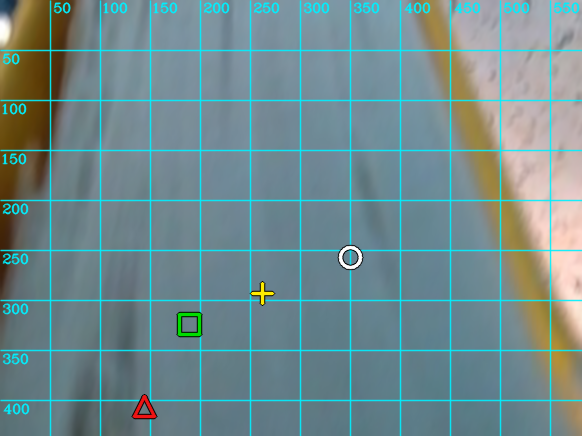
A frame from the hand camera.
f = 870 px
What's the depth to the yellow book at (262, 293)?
2.7 inches

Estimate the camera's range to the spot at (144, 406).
2.6 inches

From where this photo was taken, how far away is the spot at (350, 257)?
2.9 inches

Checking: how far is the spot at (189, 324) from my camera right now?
2.7 inches

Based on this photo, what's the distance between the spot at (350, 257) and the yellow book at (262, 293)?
0.3 inches

